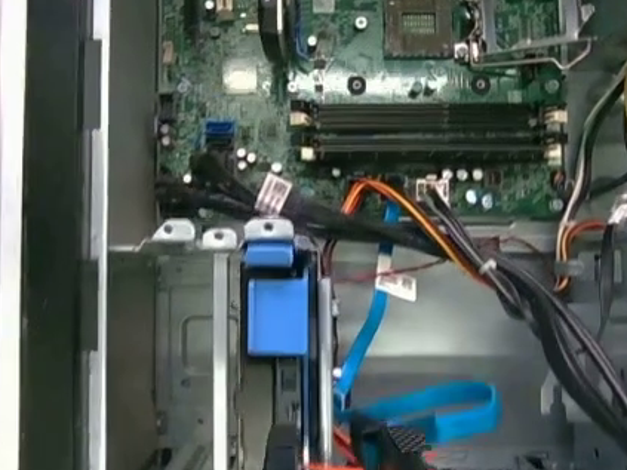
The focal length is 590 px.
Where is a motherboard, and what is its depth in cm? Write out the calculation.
Pixel: (363, 15)
Opposite edges: (162, 31), (562, 42)
Size in the image = sqrt((562 - 162)**2 + (42 - 31)**2) = 400 px
Actual size ~ 23.5 cm
Depth = focal length * actual size / size in the image = 590 * 23.5 / 400 = 34.7 cm
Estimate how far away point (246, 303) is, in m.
0.211
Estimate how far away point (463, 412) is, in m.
0.181
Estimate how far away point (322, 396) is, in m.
0.219
